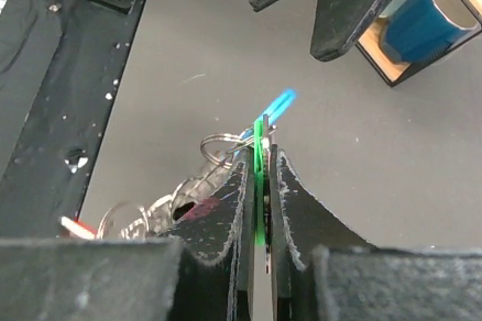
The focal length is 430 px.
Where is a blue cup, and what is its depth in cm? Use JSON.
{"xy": [434, 20], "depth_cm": 51.6}
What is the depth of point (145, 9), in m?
0.462
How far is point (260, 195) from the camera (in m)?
0.104
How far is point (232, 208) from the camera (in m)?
0.094
